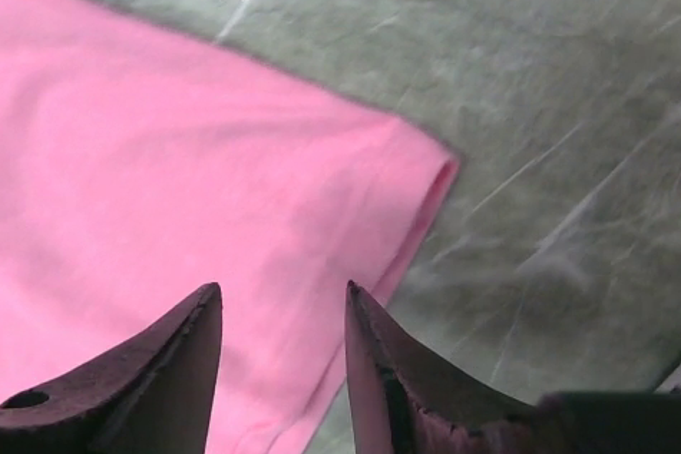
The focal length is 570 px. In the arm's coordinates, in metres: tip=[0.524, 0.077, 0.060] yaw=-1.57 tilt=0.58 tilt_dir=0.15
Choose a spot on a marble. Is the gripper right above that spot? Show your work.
Marble: at (558, 29)
Going straight down, the gripper lands at: (298, 249)
Error right in the image: about 0.074 m
Error up in the image: about 0.068 m
Image right, in the arm's axes = (cos(yaw), sin(yaw)) = (cos(-1.57), sin(-1.57)) = (0.001, -1.000)
Image up, in the arm's axes = (-sin(yaw), cos(yaw)) = (1.000, 0.001)
Move = error right * image right + error up * image up = 0.074 * (0.001, -1.000) + 0.068 * (1.000, 0.001) = (0.068, -0.074) m
Goal = tip + move = (0.524, 0.077) + (0.068, -0.074) = (0.592, 0.003) m
Distance to move = sqrt(0.068^2 + (-0.074)^2) = 0.100 m
Lined up (within 0.02 m)? 0.100 >= 0.02, so no
